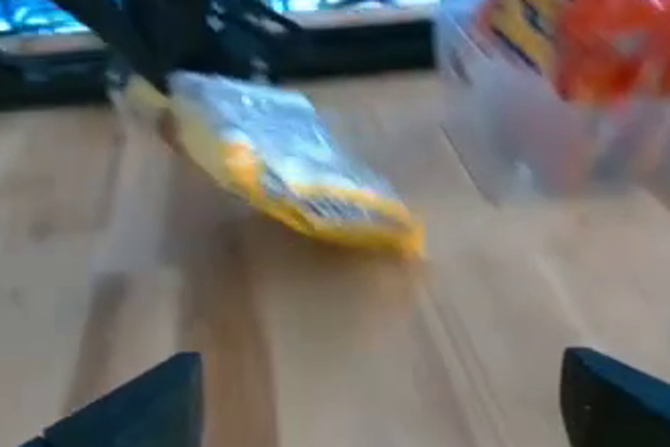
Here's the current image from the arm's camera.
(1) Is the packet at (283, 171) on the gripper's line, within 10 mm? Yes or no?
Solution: No.
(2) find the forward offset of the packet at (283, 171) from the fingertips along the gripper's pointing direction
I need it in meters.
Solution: 0.168
